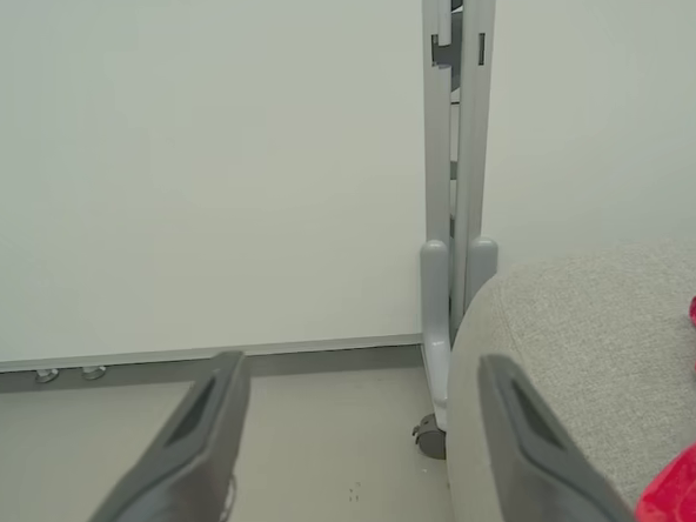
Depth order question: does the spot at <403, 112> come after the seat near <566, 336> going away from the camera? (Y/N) Y
